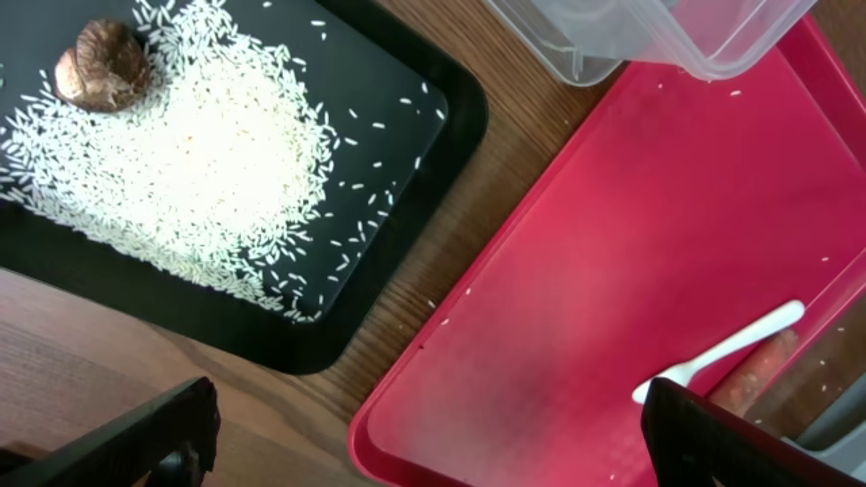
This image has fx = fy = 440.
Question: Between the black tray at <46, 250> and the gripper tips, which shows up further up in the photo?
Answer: the black tray at <46, 250>

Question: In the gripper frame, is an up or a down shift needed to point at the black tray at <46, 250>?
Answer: down

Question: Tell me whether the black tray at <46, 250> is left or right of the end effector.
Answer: left

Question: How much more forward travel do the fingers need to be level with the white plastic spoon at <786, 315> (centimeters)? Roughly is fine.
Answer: around 23 cm

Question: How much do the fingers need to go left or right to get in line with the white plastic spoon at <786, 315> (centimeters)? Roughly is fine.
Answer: 29 cm to the right

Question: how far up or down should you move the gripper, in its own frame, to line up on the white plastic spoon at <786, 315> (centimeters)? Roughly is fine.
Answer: 14 cm down

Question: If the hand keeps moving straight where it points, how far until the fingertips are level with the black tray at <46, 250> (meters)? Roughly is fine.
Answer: around 0.12 m

